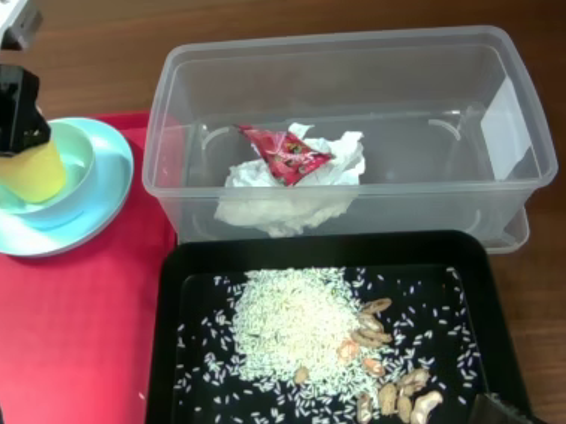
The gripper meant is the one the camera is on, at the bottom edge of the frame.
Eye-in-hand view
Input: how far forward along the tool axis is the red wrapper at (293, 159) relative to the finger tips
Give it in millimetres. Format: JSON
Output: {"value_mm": 366}
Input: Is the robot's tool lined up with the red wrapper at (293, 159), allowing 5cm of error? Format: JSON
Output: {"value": false}
